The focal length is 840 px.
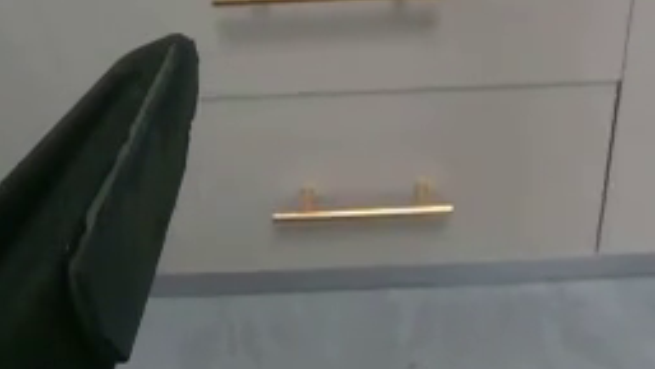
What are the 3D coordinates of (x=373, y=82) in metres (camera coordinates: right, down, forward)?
(0.036, -0.078, 0.634)

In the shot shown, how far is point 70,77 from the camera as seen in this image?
657 mm

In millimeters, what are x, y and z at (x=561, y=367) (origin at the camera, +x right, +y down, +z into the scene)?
(216, 168, 766)

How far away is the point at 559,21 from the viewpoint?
0.572 metres

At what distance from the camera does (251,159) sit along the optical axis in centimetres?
71.3

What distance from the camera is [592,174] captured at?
2.289ft

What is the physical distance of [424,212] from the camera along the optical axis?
735 millimetres

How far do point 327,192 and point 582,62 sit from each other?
0.253 metres

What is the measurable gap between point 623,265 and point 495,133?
24.7 cm

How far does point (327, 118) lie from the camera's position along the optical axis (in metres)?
0.667

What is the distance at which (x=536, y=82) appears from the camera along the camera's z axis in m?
0.620

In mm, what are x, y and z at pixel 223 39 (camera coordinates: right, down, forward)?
(-73, -106, 612)

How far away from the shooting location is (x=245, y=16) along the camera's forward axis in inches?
23.34

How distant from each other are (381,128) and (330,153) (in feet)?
0.171

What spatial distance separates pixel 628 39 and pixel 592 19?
0.116 feet

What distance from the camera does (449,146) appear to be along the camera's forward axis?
2.241ft
